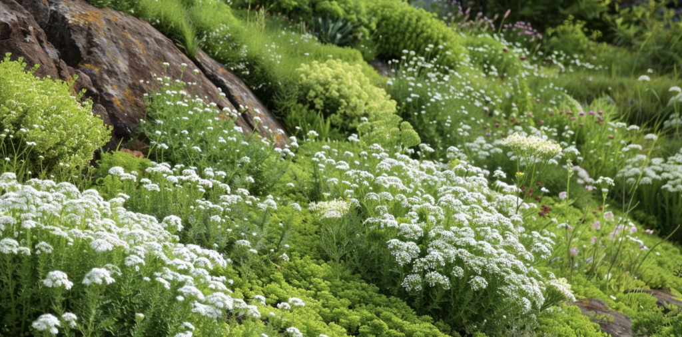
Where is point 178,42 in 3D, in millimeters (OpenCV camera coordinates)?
(-2271, -1751, 7715)

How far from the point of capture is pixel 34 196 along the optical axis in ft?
10.7

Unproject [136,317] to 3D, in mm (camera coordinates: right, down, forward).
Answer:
(-1111, 810, 3010)

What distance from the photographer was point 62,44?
610 cm

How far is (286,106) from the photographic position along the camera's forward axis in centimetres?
816

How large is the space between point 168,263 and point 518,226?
356 centimetres

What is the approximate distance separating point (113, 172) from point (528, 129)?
702 centimetres

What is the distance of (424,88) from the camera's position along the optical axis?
29.6 ft

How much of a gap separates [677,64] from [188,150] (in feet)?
39.5

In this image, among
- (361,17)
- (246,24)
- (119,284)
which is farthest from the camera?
(361,17)

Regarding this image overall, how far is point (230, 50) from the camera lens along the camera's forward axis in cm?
834

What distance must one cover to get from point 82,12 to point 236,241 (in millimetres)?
3858

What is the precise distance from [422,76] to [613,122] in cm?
336

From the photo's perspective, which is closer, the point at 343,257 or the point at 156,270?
the point at 156,270

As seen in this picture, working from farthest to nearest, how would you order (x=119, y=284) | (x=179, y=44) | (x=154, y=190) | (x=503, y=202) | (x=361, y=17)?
(x=361, y=17)
(x=179, y=44)
(x=503, y=202)
(x=154, y=190)
(x=119, y=284)

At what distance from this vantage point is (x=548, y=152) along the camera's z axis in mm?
5359

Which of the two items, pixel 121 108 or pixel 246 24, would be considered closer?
pixel 121 108

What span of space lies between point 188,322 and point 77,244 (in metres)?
0.83

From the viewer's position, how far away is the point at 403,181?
5.76 m

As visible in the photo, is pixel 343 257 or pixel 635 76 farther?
pixel 635 76

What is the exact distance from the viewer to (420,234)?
4508 millimetres

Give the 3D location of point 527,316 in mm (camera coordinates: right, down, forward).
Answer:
(1497, 1182, 4434)

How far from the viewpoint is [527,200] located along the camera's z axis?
761 cm
